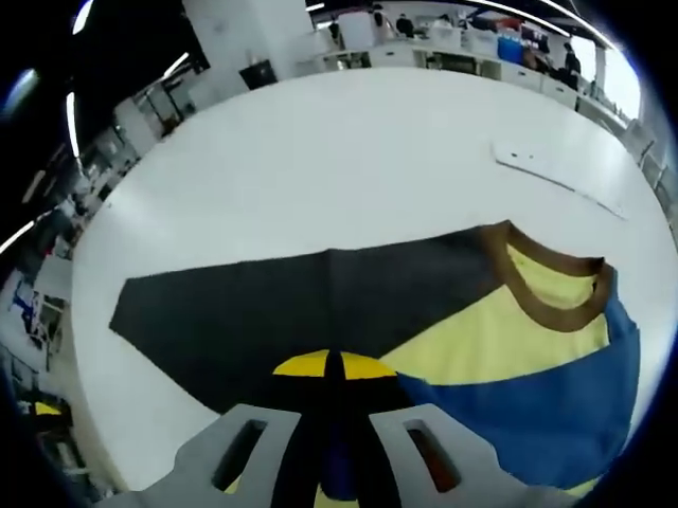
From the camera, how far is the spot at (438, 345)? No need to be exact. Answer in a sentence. Its depth is about 119 millimeters.
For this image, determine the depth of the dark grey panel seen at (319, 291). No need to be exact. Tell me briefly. 160 millimeters or so.
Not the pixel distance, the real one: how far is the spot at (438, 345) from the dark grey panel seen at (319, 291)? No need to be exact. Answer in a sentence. I'd say 89 millimeters.
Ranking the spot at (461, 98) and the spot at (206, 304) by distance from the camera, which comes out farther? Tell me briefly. Farther: the spot at (461, 98)
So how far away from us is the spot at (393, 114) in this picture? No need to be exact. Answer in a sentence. Its depth is about 310 millimeters.
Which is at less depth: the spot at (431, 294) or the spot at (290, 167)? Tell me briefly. The spot at (431, 294), by the look of it.
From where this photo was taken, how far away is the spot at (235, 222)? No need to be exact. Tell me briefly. 233 millimeters or so.
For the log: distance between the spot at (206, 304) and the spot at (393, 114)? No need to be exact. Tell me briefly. About 374 millimeters.
